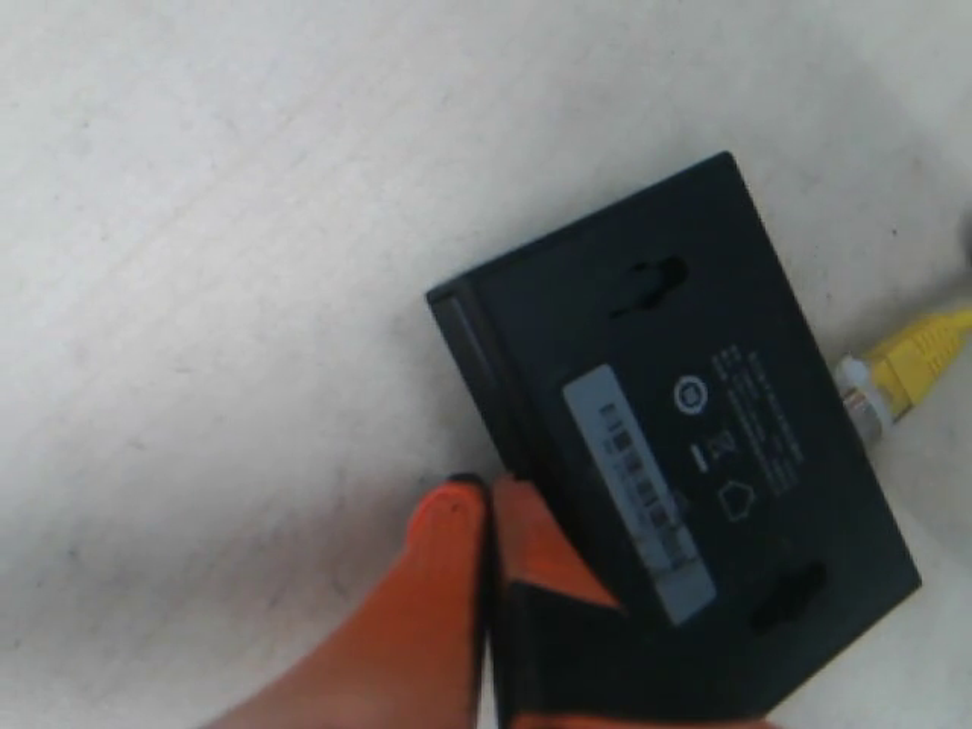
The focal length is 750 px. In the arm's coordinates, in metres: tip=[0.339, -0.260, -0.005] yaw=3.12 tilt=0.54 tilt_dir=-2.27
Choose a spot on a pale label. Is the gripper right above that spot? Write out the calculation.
Pale label: pixel (638, 477)
Spot straight below the gripper: (481, 523)
Offset right in the picture ≈ 0.015 m
Offset up in the picture ≈ 0.009 m
Picture right, in the arm's axes = (cos(yaw), sin(yaw)) = (cos(3.12), sin(3.12)) = (-1.000, 0.022)
Picture up, in the arm's axes = (-sin(yaw), cos(yaw)) = (-0.022, -1.000)
Move = offset right × picture right + offset up × picture up = 0.015 × (-1.000, 0.022) + 0.009 × (-0.022, -1.000) = (-0.015, -0.009) m
Target = tip + move = (0.339, -0.260) + (-0.015, -0.009) = (0.324, -0.269) m
Length of the move = √((-0.015)² + (-0.009)²) = 0.017 m
Lined up (within 0.02 m)? 0.017 < 0.02, so yes
